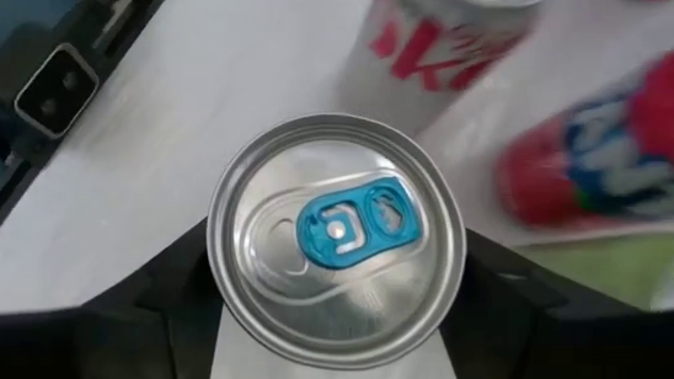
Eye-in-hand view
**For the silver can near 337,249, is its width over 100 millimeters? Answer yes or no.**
no

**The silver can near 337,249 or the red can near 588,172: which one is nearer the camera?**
the silver can

